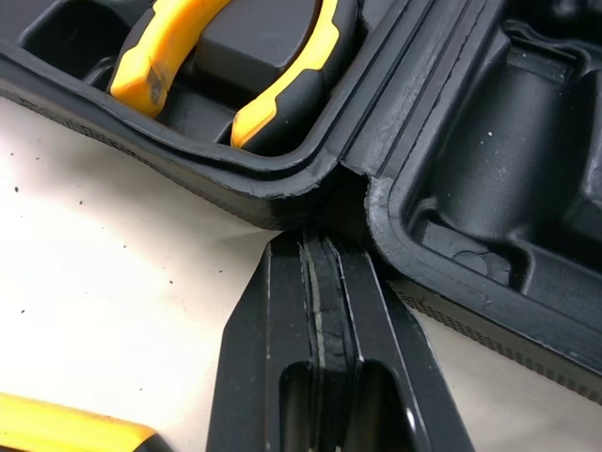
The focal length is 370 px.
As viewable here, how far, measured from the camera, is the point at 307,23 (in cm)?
9.6

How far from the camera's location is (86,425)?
0.082 meters

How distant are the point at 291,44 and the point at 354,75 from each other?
24 millimetres

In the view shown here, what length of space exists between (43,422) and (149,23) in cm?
9.8

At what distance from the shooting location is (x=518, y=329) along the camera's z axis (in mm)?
62

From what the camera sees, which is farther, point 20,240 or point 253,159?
point 20,240

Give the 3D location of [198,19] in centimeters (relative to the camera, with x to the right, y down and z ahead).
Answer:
(-2.7, -5.5, 9.9)

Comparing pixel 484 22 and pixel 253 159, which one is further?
pixel 484 22

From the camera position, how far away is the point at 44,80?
80 millimetres

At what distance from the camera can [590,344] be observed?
0.200 feet

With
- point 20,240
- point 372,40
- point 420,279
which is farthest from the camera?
point 20,240

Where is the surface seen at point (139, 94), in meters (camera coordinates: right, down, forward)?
(-0.038, -0.031, 0.088)

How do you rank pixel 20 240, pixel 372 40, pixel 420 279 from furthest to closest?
pixel 20 240
pixel 372 40
pixel 420 279

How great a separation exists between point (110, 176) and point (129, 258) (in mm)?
29

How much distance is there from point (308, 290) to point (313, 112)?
0.043m

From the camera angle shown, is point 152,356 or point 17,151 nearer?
point 152,356

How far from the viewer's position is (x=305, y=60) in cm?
8.7

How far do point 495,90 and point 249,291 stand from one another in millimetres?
83

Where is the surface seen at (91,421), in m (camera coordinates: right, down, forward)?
(-0.047, 0.044, 0.083)

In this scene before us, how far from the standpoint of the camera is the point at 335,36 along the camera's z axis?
3.54 inches

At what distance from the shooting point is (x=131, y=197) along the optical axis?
0.112 m

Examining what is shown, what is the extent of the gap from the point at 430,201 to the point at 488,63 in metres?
0.041

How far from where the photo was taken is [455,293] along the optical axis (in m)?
0.063
